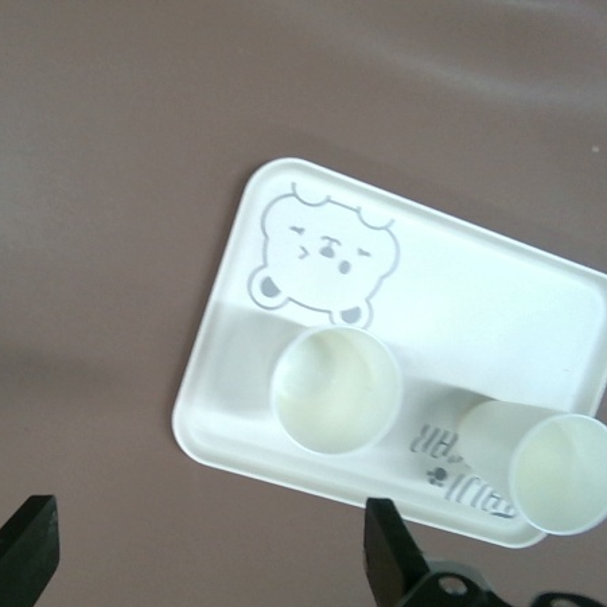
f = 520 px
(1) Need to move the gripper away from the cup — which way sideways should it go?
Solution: left
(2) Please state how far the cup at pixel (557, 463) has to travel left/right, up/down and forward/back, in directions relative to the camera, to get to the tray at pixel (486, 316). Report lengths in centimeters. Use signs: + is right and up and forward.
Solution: -3.6, +10.3, +3.1
